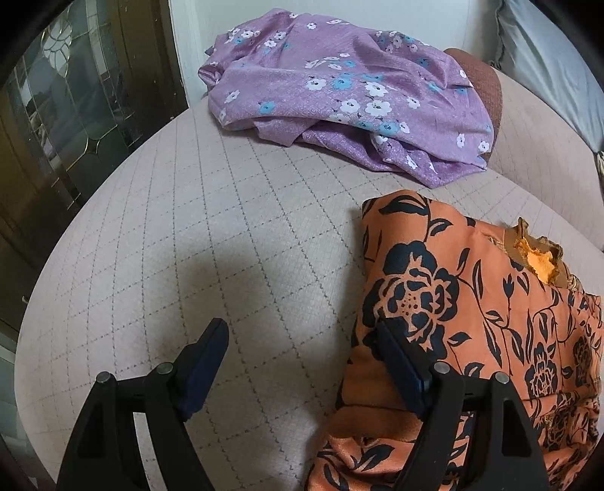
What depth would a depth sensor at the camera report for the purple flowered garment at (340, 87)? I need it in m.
0.201 meters from the camera.
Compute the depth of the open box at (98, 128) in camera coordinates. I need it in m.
I can't tell, because I don't see any open box.
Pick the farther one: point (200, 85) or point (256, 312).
Point (200, 85) is more distant.
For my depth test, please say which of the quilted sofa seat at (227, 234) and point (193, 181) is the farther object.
It's point (193, 181).
